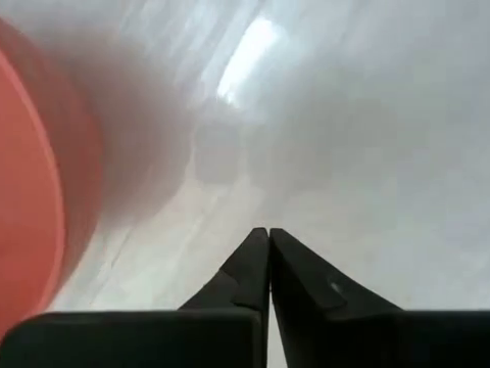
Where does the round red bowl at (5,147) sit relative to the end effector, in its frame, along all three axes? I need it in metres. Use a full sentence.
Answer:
The fingertips will meet the round red bowl after a gripper-frame move of 0.126 m to the left, 0.019 m up and 0.063 m forward.
